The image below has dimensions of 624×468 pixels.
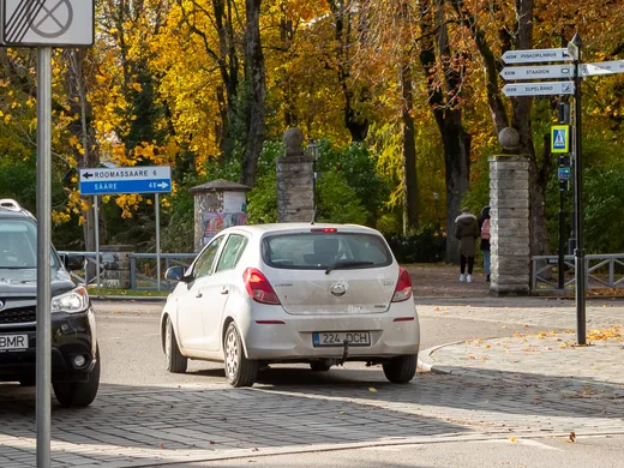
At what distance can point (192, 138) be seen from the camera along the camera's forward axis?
61.2 metres

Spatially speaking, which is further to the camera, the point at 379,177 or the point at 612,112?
the point at 379,177

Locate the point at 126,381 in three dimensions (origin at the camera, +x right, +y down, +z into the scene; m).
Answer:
(-1.91, 1.51, 17.86)

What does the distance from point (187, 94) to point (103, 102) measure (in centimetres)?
1259

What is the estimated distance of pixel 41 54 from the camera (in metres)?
7.02

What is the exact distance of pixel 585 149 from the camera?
169ft

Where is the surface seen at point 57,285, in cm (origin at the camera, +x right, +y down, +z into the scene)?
(-224, 45, 1521)

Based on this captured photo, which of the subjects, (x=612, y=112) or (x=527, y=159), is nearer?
(x=527, y=159)

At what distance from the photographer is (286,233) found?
16783 millimetres

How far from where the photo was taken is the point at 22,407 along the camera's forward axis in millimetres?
15872

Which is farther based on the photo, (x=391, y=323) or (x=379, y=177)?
(x=379, y=177)

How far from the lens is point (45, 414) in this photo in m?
6.96

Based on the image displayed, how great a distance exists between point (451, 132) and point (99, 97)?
401 inches

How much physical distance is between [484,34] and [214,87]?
20.5 metres

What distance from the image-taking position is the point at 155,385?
1731 centimetres

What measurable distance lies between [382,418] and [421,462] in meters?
2.59

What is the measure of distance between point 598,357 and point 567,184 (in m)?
23.0

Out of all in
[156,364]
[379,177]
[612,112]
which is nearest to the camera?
[156,364]

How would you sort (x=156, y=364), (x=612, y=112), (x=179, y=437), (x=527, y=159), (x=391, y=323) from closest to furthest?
(x=179, y=437) < (x=391, y=323) < (x=156, y=364) < (x=527, y=159) < (x=612, y=112)

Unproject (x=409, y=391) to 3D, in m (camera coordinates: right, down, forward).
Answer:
(0.92, 1.49, 16.43)

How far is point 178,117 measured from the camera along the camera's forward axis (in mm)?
61528

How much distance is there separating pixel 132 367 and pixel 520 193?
56.3 feet

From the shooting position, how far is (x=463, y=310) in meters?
31.0
